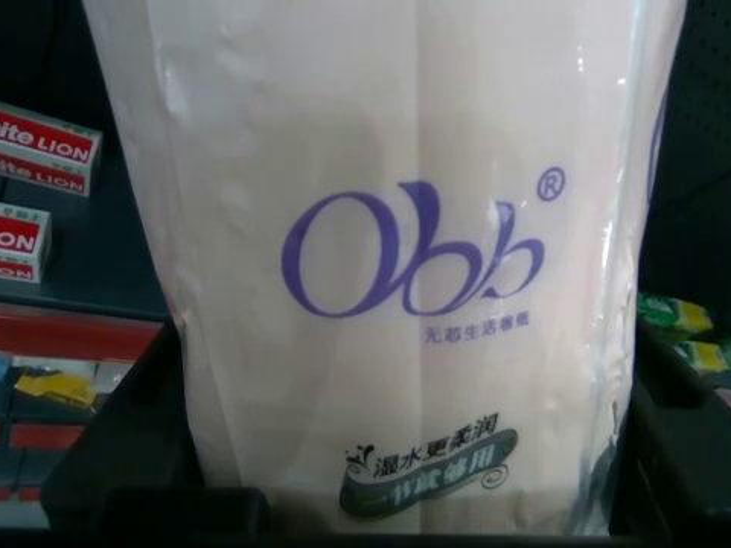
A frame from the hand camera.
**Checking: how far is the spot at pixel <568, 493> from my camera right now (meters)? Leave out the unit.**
0.079

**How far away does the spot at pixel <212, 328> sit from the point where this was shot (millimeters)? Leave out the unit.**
68

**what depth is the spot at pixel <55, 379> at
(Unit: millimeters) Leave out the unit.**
679

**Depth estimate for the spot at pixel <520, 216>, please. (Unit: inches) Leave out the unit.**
2.5

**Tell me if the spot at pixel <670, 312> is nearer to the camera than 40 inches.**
yes

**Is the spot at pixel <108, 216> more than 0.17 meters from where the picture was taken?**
yes

